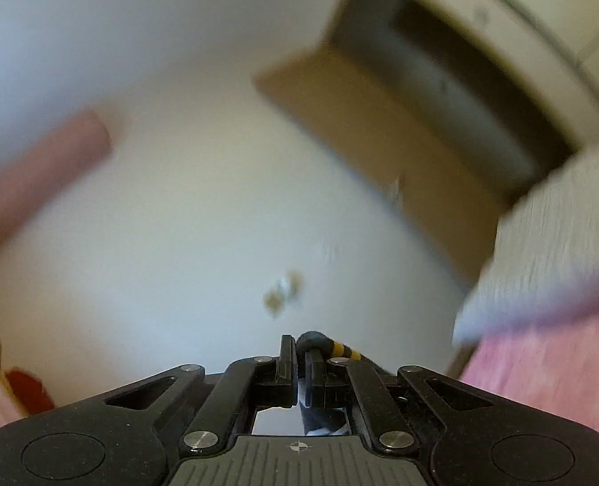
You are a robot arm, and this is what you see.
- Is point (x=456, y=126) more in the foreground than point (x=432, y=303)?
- no
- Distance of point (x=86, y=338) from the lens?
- 3.8 ft
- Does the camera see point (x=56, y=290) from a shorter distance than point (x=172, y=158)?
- yes
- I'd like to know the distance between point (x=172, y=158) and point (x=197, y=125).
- 0.9 ft
